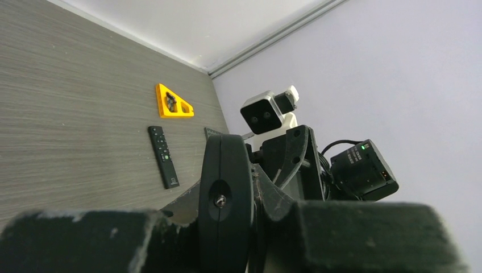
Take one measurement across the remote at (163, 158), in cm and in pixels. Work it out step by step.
Real size ≈ 15.0 cm
Endpoints: (153, 125), (172, 187)
Size in the image = sqrt((172 - 153)^2 + (187 - 125)^2) = 65 px
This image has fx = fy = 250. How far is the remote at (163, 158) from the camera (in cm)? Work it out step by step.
Depth = focal length * real size / size in the image = 250 * 15.0 / 65 = 57.7 cm
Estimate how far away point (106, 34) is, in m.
0.576
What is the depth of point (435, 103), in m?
0.687
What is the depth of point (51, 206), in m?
0.350
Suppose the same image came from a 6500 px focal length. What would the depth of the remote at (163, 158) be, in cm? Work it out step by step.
Depth = focal length * real size / size in the image = 6500 * 15.0 / 65 = 1500.0 cm
